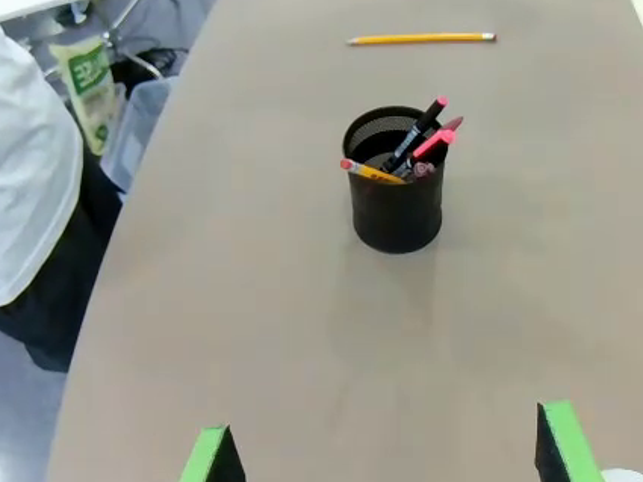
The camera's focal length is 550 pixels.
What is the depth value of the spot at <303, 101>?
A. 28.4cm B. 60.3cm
B. 60.3cm
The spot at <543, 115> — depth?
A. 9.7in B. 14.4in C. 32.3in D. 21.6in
D. 21.6in
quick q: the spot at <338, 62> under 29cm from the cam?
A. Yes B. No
B. No
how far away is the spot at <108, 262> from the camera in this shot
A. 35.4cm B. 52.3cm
B. 52.3cm
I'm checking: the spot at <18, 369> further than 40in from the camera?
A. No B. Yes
B. Yes
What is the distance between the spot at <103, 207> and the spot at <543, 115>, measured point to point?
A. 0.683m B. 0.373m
A. 0.683m
